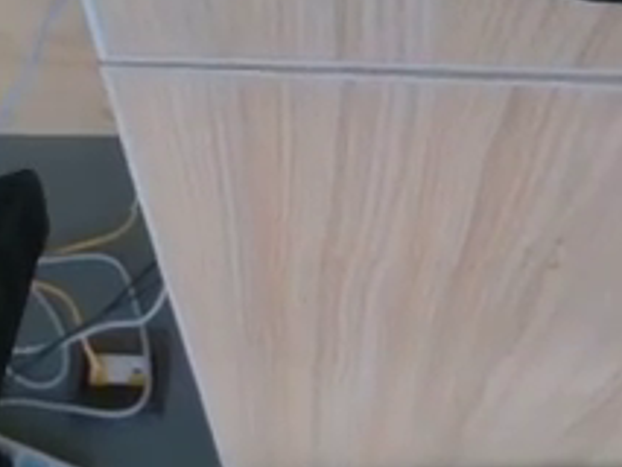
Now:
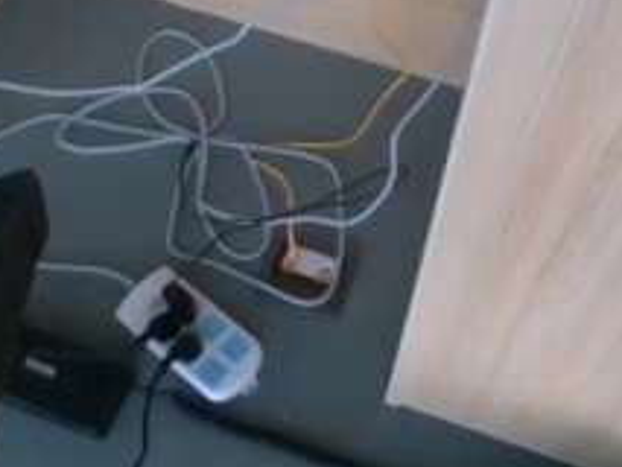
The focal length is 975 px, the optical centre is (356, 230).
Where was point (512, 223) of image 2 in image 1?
[265, 338]
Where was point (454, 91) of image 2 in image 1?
hidden
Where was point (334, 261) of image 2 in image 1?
[142, 358]
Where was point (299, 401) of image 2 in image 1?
out of view
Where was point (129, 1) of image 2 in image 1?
out of view
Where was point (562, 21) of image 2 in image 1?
[213, 171]
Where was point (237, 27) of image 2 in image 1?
out of view
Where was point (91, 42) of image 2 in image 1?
out of view
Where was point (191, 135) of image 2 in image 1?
out of view
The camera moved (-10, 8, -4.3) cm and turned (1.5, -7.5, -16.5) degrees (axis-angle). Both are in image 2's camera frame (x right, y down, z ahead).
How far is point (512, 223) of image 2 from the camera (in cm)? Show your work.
Match in image 1: (265, 338)
Lens distortion: small
Corrected for the turn = (265, 338) rotated by (-1.5, 7.5, 16.5) degrees = (361, 351)
Parallax in x = 361 − 512 = -151 px
Pixels from centre = 361 − 356 = 5 px
Depth = (focal length × move right − pixels from centre × move ahead) ÷ parallax = (975 × (-10) − 5 × (-4.3)) ÷ (-151) = (-9750 − (-21.5)) ÷ (-151) = -9728.5 ÷ (-151) = 64.4 cm
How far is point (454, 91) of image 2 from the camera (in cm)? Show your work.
Match in image 1: hidden, so can't triangulate
Estimated depth ≈ 120.3 cm
